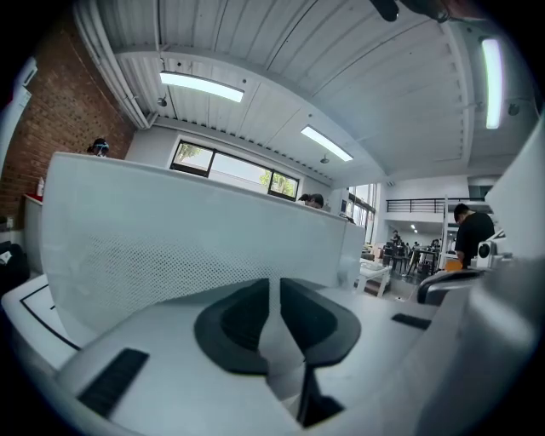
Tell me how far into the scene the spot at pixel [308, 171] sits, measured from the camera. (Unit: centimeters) About 376.5 cm.
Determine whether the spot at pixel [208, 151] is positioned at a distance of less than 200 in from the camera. Yes.
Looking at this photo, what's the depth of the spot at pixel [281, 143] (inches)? 109.8 in from the camera.
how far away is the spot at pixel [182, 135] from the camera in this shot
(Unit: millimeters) It's roughly 2315 mm from the lens.
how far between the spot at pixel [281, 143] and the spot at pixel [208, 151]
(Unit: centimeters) My estimate is 182.1 cm.
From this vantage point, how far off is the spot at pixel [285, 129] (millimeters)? I'd say 2264 mm.
